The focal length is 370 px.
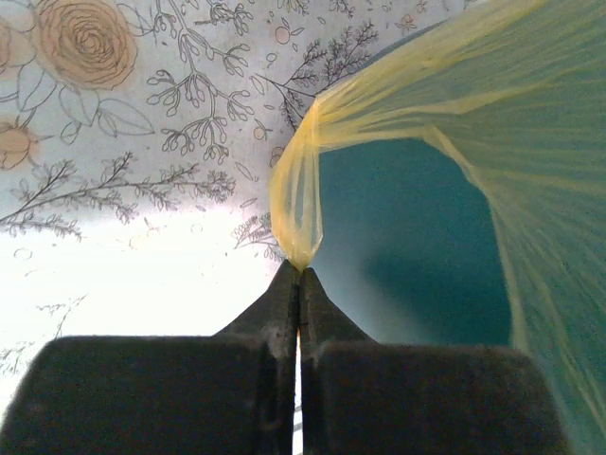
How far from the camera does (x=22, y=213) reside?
0.161 metres

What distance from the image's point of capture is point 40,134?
0.158 metres

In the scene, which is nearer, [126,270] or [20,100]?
[20,100]

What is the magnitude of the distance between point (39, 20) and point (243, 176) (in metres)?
0.110

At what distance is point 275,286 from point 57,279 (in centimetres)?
12.3

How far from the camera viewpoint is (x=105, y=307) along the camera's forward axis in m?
0.188

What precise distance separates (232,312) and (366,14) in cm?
20.3

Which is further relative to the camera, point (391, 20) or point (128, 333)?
point (391, 20)

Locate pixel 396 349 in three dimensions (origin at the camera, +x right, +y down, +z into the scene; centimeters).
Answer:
(0.9, 1.1, 3.5)

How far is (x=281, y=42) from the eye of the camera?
201mm

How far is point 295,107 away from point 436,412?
8.05 inches

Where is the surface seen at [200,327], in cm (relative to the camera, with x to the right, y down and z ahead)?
(-6.1, 5.5, 21.9)

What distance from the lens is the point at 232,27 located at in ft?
0.610

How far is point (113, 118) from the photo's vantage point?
171 mm

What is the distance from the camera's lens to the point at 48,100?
157mm

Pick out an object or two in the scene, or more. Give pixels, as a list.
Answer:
- bag [295, 203]
- bin [407, 246]

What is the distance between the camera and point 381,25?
235 mm

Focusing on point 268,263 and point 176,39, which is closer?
point 176,39
